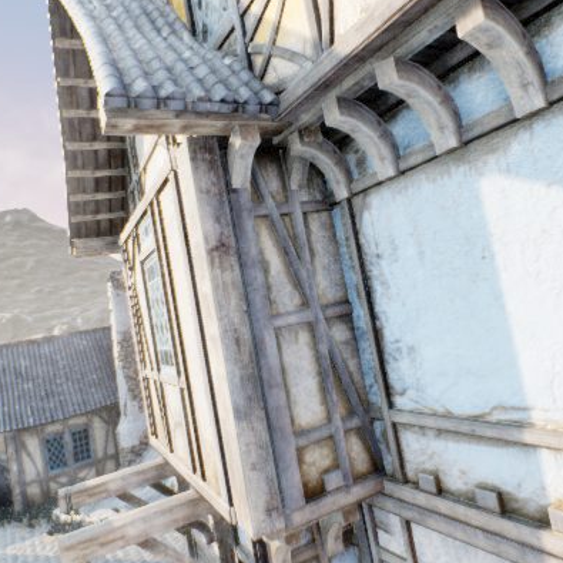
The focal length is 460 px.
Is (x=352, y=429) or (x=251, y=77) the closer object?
(x=251, y=77)

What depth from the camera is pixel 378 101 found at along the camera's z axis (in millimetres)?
3247

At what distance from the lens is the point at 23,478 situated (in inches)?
640

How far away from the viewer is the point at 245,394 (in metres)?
3.41

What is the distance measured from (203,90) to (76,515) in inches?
615

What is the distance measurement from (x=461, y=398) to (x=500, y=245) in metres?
1.06

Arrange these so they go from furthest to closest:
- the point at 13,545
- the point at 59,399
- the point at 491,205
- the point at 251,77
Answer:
the point at 59,399 → the point at 13,545 → the point at 251,77 → the point at 491,205

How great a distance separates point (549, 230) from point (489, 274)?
43 cm

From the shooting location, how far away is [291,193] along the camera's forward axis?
3717mm

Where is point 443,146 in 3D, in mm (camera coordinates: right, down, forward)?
(997, -835, 2790)

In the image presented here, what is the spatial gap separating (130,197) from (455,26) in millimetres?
5476

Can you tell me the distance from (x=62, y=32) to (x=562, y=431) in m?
6.47

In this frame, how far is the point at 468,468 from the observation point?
308 cm

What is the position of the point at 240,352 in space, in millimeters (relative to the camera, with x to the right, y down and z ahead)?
(-310, 529, 3429)

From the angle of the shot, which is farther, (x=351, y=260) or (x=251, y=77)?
(x=351, y=260)

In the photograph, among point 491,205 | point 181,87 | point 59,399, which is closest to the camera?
point 491,205

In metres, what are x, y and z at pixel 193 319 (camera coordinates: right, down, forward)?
(-0.74, 0.32, 3.81)

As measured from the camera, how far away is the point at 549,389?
256 cm

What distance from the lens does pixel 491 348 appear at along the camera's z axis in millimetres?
2822

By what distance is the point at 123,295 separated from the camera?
17844 millimetres

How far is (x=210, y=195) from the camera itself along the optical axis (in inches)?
137

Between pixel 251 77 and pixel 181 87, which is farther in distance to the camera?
pixel 251 77

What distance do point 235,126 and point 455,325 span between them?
2.05 metres
